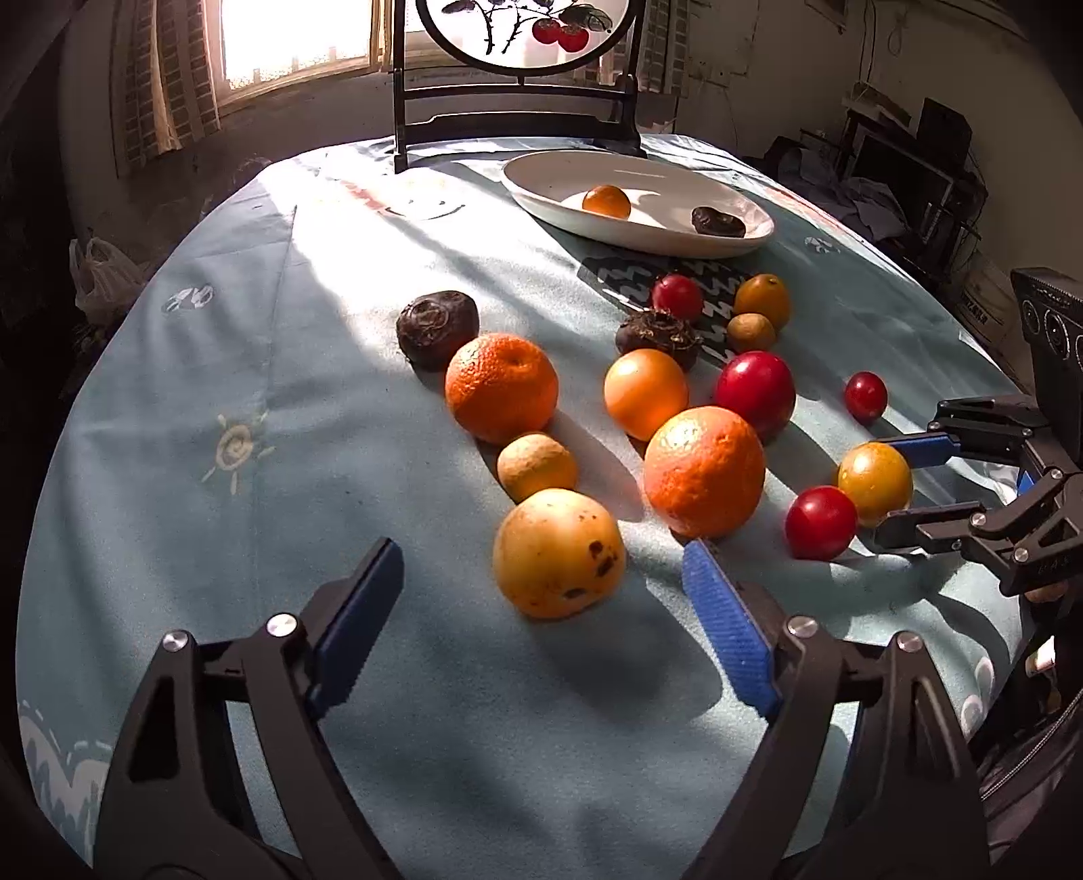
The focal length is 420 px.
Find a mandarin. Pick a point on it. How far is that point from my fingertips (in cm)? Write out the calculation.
Where the fingertips would meet: pixel (540, 537), depth ~ 13.1 cm
Mandarin: pixel (503, 388), depth ~ 14.8 cm
Forward = object depth - fingertip depth = 14.8 - 13.1 = 1.7 cm
Right of the fingertips ~ -1.3 cm
Down from the fingertips ~ -4.9 cm
Straight-line distance = sqrt(forward**2 + right**2 + down**2) = sqrt(1.7**2 + (-1.3)**2 + (-4.9)**2) = 5.3 cm
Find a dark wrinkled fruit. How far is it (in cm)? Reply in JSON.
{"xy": [718, 222], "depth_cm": 29.6}
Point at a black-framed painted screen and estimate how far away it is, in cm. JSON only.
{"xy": [515, 89], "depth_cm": 43.8}
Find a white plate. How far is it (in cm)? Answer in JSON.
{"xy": [650, 231], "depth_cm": 24.8}
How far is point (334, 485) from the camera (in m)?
0.148
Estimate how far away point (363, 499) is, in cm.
14.5
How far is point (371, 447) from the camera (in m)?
0.161
